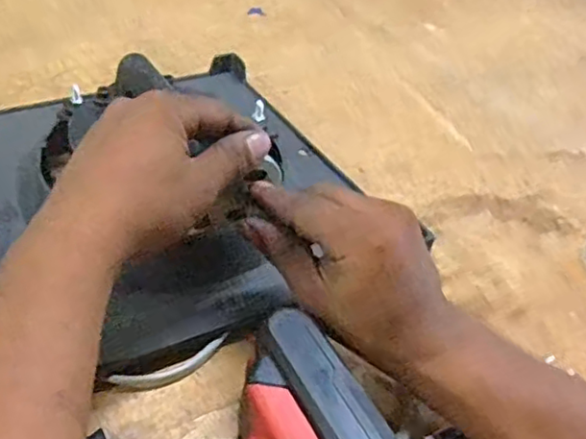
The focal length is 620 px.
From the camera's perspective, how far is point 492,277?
0.51 m

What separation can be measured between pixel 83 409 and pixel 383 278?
0.16 metres

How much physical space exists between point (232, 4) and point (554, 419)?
0.65m

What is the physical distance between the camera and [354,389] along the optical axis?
306mm

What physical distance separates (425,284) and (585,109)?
19.54 inches

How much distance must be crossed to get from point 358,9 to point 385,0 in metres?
0.05

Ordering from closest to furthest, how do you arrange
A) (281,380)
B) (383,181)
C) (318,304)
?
(281,380) → (318,304) → (383,181)

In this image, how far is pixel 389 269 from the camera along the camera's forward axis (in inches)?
12.64

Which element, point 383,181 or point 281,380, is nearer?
point 281,380

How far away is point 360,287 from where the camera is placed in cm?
32.1

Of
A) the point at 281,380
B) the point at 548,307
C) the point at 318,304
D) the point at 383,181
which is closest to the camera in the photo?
the point at 281,380

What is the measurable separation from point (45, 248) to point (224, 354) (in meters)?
0.18

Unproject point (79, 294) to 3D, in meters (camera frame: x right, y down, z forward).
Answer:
(-0.092, 0.032, 0.254)

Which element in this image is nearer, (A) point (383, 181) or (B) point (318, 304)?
(B) point (318, 304)

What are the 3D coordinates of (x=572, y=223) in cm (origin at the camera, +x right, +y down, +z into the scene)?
(22.8, 0.6, 57.6)

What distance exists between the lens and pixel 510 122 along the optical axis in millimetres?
692

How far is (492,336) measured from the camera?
35.4cm

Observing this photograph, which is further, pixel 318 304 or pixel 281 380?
pixel 318 304

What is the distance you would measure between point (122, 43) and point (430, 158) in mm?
357

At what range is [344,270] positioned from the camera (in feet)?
1.06

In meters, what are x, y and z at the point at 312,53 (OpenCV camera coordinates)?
(0.017, -0.189, 0.752)

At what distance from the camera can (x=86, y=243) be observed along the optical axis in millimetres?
265

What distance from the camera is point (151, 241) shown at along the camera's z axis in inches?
11.44
